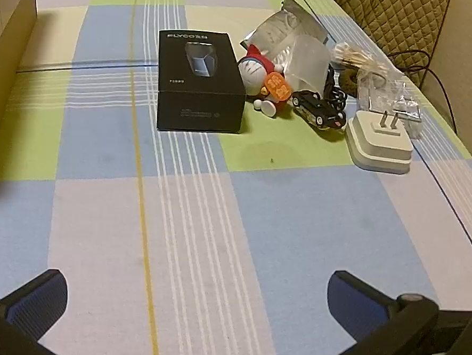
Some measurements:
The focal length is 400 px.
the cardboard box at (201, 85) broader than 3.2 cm yes
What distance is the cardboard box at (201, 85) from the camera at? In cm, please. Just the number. 34.8
